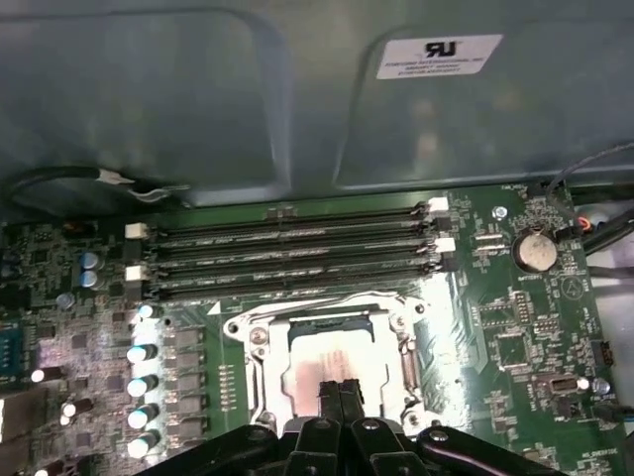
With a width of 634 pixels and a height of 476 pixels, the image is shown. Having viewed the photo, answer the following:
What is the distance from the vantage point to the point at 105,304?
19.9 centimetres

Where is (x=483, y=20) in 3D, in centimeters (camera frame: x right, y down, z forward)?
(4.1, -5.5, 9.5)

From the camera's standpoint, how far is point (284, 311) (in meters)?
0.198

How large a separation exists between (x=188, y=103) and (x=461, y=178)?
149 millimetres

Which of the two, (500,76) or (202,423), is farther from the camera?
(202,423)

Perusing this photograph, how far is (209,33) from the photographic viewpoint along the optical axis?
0.300 feet

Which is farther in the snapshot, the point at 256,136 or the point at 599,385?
the point at 599,385

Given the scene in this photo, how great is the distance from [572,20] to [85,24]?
11.6 cm

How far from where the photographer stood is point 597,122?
0.159 m

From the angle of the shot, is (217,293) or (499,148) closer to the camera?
(499,148)

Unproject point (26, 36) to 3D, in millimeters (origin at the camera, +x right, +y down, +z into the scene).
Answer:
(-65, -46, 87)

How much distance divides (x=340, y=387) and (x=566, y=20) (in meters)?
0.130

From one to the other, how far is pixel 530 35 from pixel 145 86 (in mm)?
105

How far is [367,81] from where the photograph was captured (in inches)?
4.55

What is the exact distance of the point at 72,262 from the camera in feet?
0.664

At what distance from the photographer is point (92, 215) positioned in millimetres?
203

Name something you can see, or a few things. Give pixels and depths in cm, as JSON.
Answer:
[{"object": "motherboard", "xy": [515, 338], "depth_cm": 20.5}]

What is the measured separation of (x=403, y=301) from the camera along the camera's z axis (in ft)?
0.663
